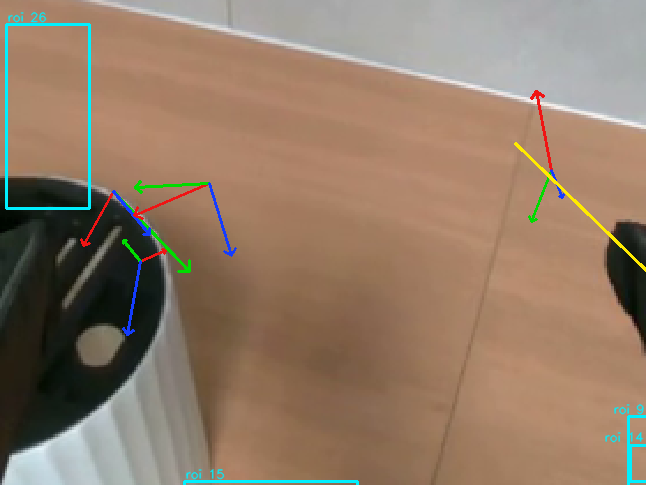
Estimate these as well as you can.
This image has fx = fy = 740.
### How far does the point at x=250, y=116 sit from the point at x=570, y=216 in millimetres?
302 mm.

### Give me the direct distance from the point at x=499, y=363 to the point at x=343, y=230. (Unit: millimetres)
172 mm.

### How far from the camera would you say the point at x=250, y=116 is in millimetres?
702 mm.

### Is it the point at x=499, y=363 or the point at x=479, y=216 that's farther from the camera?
The point at x=479, y=216.

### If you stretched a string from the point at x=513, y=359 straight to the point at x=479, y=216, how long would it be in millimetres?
138 mm.

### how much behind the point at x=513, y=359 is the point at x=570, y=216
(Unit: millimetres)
83 mm.

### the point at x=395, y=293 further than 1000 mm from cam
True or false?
False.

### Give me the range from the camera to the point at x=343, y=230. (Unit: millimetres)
632 mm.

